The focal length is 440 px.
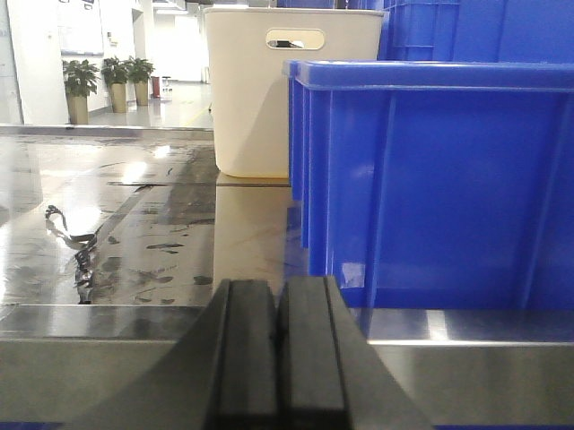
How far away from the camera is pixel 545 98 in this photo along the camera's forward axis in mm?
256

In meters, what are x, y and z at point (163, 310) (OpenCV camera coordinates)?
(-0.071, 0.071, 0.279)

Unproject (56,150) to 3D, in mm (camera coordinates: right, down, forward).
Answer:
(-412, -89, 835)

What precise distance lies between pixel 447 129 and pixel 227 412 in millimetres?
231

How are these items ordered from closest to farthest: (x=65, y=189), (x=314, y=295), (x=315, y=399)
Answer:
1. (x=315, y=399)
2. (x=314, y=295)
3. (x=65, y=189)

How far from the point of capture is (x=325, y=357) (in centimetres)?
8.1

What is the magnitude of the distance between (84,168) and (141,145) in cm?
19.6

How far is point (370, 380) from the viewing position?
0.075 metres

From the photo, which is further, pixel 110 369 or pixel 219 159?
pixel 219 159

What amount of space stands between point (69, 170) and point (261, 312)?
0.674m

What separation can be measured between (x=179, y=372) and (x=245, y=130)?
1.839 ft

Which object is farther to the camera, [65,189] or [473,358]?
[65,189]

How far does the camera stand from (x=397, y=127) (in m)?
0.261

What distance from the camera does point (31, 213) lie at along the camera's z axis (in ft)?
1.647

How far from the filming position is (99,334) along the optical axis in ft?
0.837

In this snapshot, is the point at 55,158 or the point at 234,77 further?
the point at 55,158

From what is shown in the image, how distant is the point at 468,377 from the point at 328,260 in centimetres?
10.3

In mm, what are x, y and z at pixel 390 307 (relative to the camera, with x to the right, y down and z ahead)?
(75, 73, 298)

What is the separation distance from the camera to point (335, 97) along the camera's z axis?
25.5 cm

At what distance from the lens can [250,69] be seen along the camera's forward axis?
591 mm

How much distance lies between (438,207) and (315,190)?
0.077 meters

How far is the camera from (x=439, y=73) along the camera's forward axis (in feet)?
0.803

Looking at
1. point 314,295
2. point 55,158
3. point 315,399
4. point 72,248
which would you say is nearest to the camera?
point 315,399
